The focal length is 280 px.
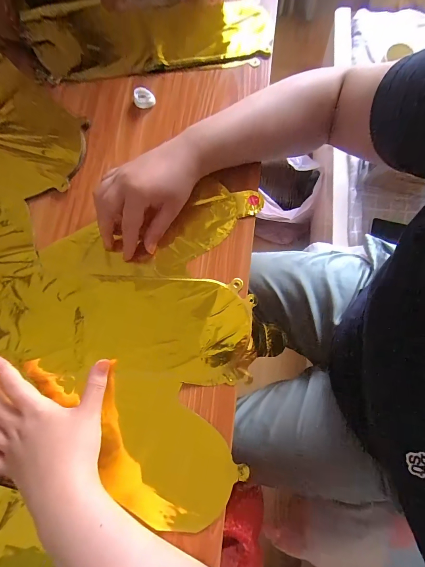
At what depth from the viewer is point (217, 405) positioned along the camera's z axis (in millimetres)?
306

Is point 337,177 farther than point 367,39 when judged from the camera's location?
No

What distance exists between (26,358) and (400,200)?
86.4 centimetres

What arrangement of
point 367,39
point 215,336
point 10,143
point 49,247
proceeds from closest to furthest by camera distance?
1. point 215,336
2. point 49,247
3. point 10,143
4. point 367,39

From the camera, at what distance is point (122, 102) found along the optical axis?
432mm

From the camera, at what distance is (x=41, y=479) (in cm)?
25.3

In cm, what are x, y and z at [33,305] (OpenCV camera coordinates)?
(-20.9, 2.8, 35.2)

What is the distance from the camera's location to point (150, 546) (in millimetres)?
248

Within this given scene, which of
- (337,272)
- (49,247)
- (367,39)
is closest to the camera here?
(49,247)

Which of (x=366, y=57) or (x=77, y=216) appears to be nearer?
(x=77, y=216)

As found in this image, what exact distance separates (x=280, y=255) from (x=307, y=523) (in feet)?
1.663

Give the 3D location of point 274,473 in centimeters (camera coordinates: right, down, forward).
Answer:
(11.5, 34.5, 48.7)

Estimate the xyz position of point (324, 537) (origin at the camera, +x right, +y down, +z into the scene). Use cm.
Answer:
(20.0, 45.2, 46.3)

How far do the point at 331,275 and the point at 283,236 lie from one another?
619 millimetres

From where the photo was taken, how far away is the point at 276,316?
54.8cm

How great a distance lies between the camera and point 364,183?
716 millimetres

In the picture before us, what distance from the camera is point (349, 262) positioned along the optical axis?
1.772ft

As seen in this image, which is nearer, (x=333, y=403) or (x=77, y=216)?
(x=77, y=216)

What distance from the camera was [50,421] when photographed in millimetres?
279

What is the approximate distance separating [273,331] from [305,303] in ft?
0.755

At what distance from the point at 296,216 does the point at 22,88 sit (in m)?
0.806

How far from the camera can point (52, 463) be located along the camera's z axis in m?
0.259

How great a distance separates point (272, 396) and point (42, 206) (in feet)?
1.632
